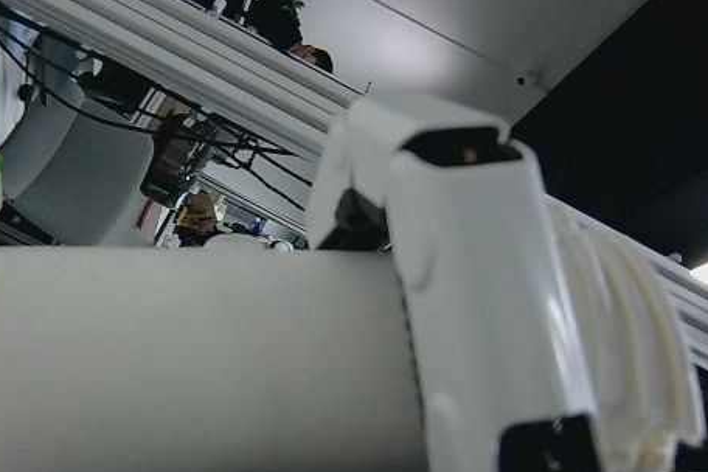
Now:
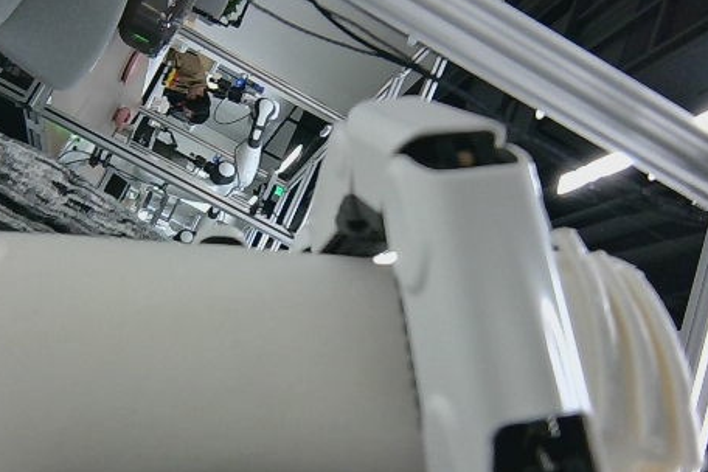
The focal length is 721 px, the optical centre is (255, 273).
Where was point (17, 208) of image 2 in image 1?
hidden
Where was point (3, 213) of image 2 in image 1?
hidden
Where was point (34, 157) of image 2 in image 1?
hidden
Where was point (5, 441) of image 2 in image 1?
moved
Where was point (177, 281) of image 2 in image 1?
moved
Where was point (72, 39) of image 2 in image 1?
[95, 200]
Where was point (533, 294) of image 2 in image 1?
moved
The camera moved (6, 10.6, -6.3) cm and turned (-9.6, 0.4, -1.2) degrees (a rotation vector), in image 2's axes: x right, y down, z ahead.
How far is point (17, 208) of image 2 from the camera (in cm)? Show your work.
Same point in image 1: hidden, so can't triangulate
Depth by eye ≈ 116.1 cm
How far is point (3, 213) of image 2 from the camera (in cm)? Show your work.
Same point in image 1: hidden, so can't triangulate
Depth by eye ≈ 114.8 cm
